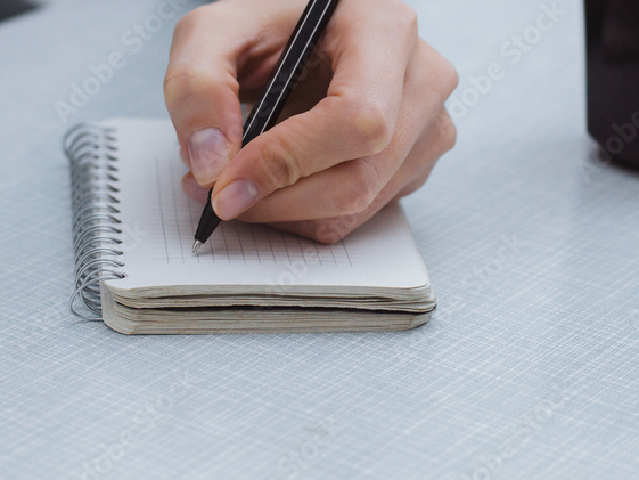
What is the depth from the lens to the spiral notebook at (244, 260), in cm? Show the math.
Edges: (73, 228), (410, 228)
Real size across the line of sight ≈ 9.4 cm
Apparent size = 410 − 73 = 337 px
Focal length ≈ 2940 px
Depth = focal length × real size / apparent size = 2940 × 9.4 / 337 = 82.0 cm
